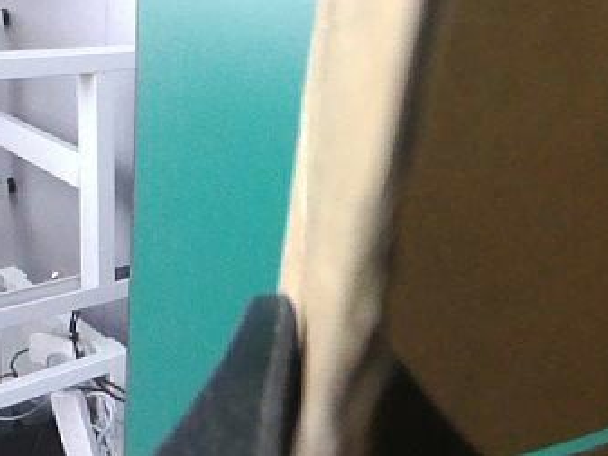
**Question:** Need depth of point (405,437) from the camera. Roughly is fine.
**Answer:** 8 centimetres

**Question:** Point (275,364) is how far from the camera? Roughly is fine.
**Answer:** 10 centimetres

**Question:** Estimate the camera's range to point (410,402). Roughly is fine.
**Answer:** 9 centimetres

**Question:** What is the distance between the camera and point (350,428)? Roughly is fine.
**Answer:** 9 centimetres

